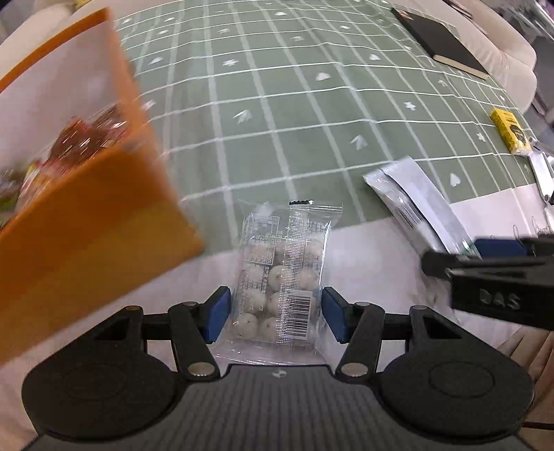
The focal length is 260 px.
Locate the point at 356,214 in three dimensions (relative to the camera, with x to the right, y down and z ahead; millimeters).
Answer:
(60, -9, 190)

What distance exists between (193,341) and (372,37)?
17.14 inches

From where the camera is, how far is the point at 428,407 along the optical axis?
0.040 meters

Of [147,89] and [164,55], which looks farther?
[164,55]

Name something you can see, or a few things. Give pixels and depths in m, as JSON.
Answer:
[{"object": "orange box", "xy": [79, 180], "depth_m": 0.065}]

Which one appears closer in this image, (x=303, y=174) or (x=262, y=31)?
(x=303, y=174)

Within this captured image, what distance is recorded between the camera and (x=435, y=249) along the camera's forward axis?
16.6 cm

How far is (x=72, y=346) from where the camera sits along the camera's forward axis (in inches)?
2.18

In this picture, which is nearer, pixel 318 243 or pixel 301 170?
pixel 318 243

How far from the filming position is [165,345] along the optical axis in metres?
0.147

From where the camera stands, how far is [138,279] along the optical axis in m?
0.150

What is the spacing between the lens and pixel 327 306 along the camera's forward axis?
0.413 ft

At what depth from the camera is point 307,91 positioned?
0.239 metres

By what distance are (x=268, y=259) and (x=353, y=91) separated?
0.205 metres

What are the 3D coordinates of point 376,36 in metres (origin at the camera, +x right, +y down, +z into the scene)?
(0.153, -0.295, 0.306)

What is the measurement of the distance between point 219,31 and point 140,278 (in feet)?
1.115

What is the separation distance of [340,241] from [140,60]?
0.338 metres

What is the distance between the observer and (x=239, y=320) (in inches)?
5.54
